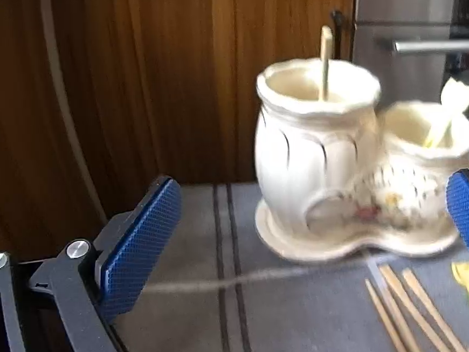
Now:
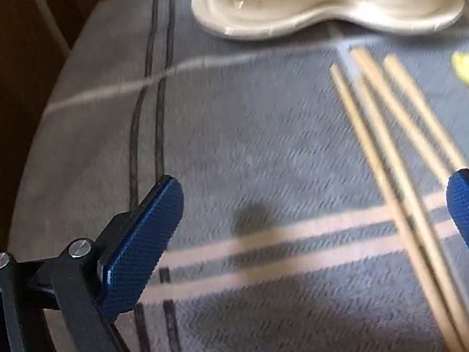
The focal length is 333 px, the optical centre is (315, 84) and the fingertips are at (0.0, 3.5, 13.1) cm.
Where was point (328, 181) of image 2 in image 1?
out of view
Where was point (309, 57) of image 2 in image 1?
[348, 272]
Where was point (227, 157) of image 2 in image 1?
[298, 346]
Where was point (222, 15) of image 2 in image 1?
[284, 240]
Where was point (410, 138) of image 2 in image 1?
[421, 327]
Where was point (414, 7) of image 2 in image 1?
[426, 237]
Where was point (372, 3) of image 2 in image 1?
[397, 236]
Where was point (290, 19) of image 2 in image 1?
[338, 249]
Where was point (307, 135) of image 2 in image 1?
[352, 329]
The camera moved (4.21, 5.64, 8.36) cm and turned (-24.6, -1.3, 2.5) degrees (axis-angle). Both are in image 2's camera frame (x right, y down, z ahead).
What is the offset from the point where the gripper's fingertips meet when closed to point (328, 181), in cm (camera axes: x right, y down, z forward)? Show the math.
Same point in image 1: out of view, so can't triangulate
Depth by eye ≈ 14.7 cm
Right of the camera = (x - centre x) × depth / focal length = (328 - 315) × 14.7 / 333 = 0.6 cm
Down from the camera = (y - centre y) × depth / focal length = (181 - 84) × 14.7 / 333 = 4.3 cm
Offset = (right, down, depth) - fingertips = (0.6, 4.3, 14.7) - (0.0, 3.5, 13.1) = (0.6, 0.8, 1.6) cm
If I closed now, would that point be between the fingertips? maybe
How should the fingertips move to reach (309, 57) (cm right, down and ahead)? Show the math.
Same point in image 1: (348, 272)
Lens distortion: too large to triangulate
Depth by eye ≈ 20.5 cm
Right of the camera = (x - centre x) × depth / focal length = (309 - 315) × 20.5 / 333 = -0.4 cm
Down from the camera = (y - centre y) × depth / focal length = (57 - 84) × 20.5 / 333 = -1.7 cm
Offset = (right, down, depth) - fingertips = (-0.4, -1.7, 20.5) - (0.0, 3.5, 13.1) = (-0.4, -5.2, 7.4) cm
If I closed now, would that point be between the fingertips? no
